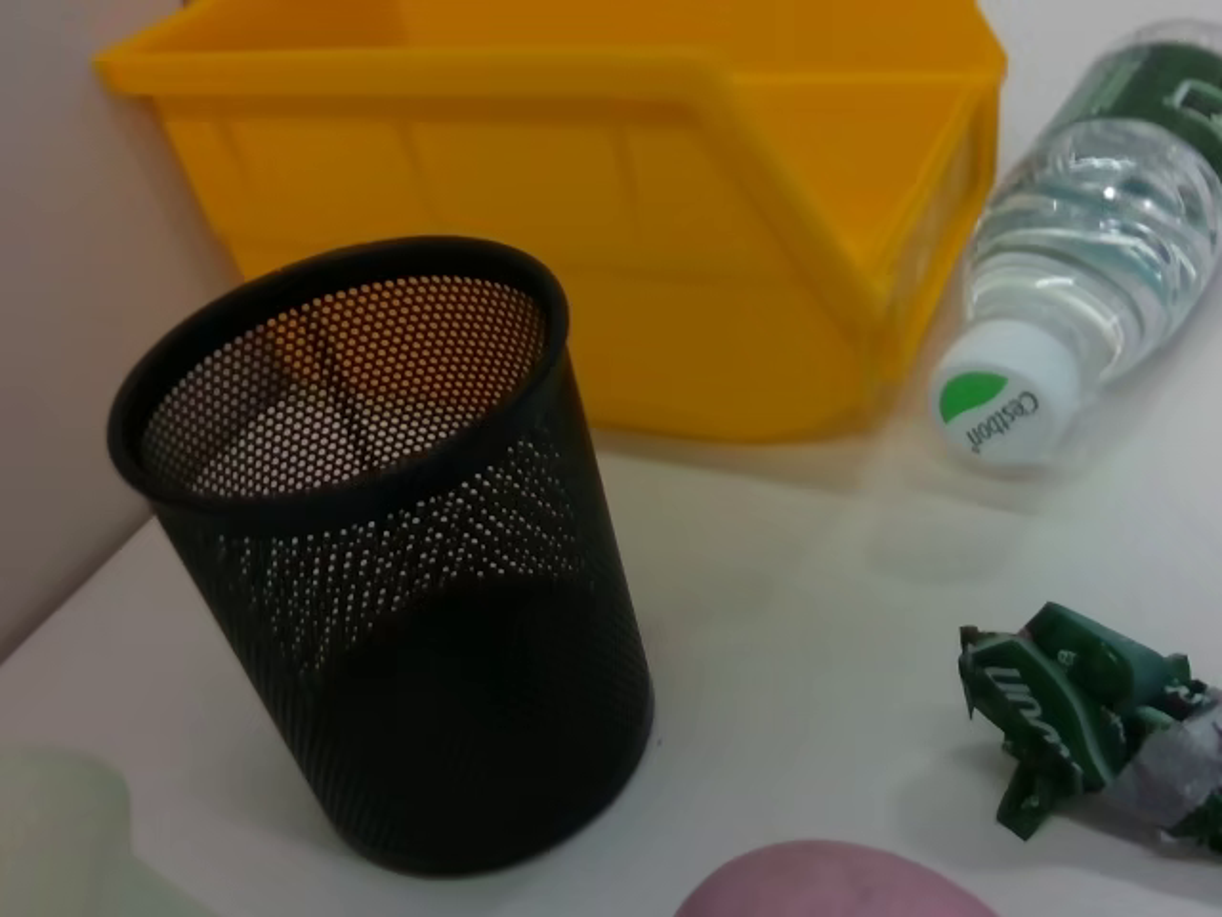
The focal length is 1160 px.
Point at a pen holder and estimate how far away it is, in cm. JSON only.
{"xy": [403, 633], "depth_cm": 20.0}
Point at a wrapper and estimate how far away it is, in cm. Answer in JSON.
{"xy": [1089, 734], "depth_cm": 21.1}
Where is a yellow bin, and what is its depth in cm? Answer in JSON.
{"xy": [575, 213], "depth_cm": 29.0}
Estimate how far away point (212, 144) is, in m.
0.332
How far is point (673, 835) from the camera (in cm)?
23.7
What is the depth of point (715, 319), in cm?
29.4
